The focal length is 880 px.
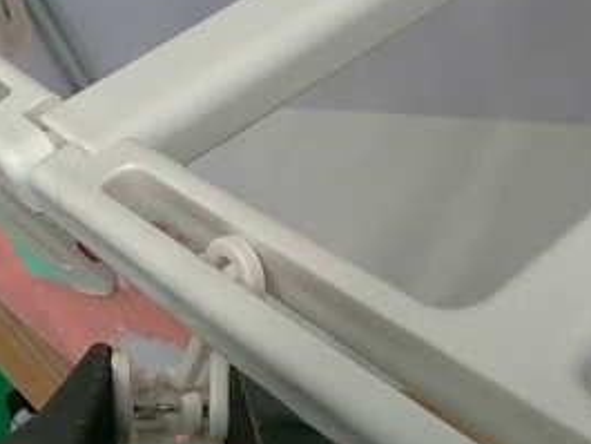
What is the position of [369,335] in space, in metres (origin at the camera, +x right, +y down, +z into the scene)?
(0.009, 0.014, 0.112)

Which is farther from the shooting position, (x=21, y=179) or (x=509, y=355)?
(x=21, y=179)

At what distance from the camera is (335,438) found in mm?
103

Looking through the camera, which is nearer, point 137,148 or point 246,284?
point 246,284

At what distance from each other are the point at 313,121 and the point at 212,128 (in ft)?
2.523

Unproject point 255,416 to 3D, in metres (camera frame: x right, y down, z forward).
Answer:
(-0.005, 0.025, 0.111)

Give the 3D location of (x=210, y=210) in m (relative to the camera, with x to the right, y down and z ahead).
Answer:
(-0.013, -0.002, 0.128)

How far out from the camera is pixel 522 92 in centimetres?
81.9

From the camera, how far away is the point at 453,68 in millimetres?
829

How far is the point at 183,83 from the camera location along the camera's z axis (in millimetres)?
162

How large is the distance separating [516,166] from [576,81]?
0.086 m

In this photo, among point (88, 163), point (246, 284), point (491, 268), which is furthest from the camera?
point (491, 268)

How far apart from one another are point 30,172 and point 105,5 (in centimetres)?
88.5

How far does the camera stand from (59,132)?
150mm

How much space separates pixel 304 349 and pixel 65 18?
0.991 m

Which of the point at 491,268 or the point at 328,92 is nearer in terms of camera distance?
the point at 491,268

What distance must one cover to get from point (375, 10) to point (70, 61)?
3.030 ft

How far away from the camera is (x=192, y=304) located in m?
0.115

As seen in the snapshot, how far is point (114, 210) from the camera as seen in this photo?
0.130 m

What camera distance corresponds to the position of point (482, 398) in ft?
0.334

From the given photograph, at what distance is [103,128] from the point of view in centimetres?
15.1

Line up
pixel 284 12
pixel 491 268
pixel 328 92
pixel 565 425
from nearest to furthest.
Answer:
pixel 565 425 < pixel 284 12 < pixel 491 268 < pixel 328 92

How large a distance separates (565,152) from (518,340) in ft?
2.344
